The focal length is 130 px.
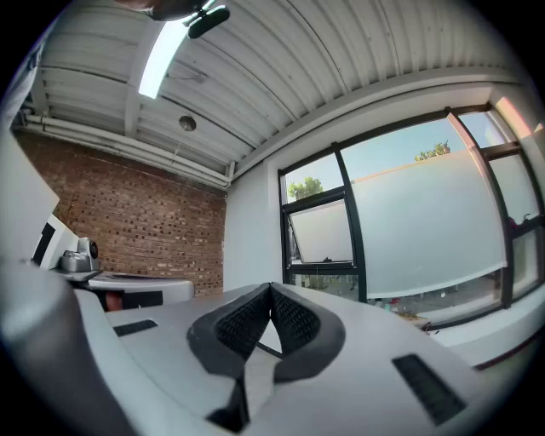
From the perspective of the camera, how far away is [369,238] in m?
1.082

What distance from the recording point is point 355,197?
1.237 metres

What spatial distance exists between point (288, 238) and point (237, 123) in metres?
1.710

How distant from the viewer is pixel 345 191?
1259mm

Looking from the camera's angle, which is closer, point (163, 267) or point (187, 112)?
point (187, 112)

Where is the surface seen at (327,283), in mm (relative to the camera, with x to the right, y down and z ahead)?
(644, 751, 1337)

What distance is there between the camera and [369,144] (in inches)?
47.38

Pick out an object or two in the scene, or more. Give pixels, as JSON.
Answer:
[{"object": "frosted window screen", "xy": [427, 230]}]

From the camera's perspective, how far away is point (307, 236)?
175.4 centimetres

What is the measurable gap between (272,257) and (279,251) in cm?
15.9

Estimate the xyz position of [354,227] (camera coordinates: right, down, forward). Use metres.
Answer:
(0.811, 0.083, 1.135)

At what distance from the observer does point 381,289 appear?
0.902 m

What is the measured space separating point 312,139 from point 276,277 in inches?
69.84

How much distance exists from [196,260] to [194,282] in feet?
1.132

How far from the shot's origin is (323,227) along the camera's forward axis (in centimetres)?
160.5

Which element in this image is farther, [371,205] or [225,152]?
[225,152]

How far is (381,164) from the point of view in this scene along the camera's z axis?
3.607 feet

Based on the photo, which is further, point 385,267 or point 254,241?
point 254,241
